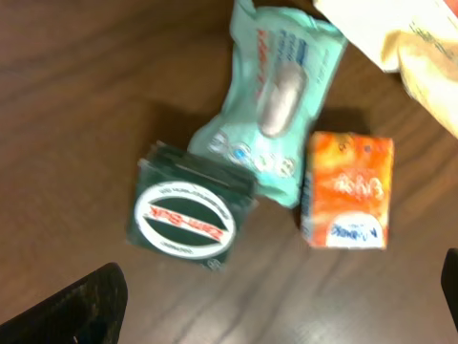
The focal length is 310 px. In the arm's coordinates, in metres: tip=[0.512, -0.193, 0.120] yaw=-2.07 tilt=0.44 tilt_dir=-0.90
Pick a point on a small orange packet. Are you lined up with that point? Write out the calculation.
Small orange packet: at (349, 163)
Going straight down, the gripper lands at: (245, 217)
Error right in the picture ~ 0.063 m
Error up in the picture ~ 0.038 m
Picture right, in the arm's axes = (cos(yaw), sin(yaw)) = (cos(-2.07), sin(-2.07)) = (-0.479, -0.878)
Picture up, in the arm's axes = (-sin(yaw), cos(yaw)) = (0.878, -0.479)
Move = error right * picture right + error up * picture up = 0.063 * (-0.479, -0.878) + 0.038 * (0.878, -0.479) = (0.003, -0.074) m
Goal = tip + move = (0.512, -0.193) + (0.003, -0.074) = (0.515, -0.267) m
Distance to move = sqrt(0.003**2 + (-0.074)**2) = 0.074 m
Lined up (within 0.02 m)? 0.074 >= 0.02, so no
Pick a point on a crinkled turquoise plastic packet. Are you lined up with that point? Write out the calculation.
Crinkled turquoise plastic packet: at (290, 46)
Going straight down, the gripper lands at: (245, 217)
Error right in the picture ~ 0.023 m
Error up in the picture ~ 0.104 m
Picture right, in the arm's axes = (cos(yaw), sin(yaw)) = (cos(-2.07), sin(-2.07)) = (-0.479, -0.878)
Picture up, in the arm's axes = (-sin(yaw), cos(yaw)) = (0.878, -0.479)
Move = error right * picture right + error up * picture up = 0.023 * (-0.479, -0.878) + 0.104 * (0.878, -0.479) = (0.080, -0.070) m
Goal = tip + move = (0.512, -0.193) + (0.080, -0.070) = (0.592, -0.263) m
Distance to move = sqrt(0.080**2 + (-0.070)**2) = 0.106 m
Lined up (within 0.02 m)? 0.106 >= 0.02, so no
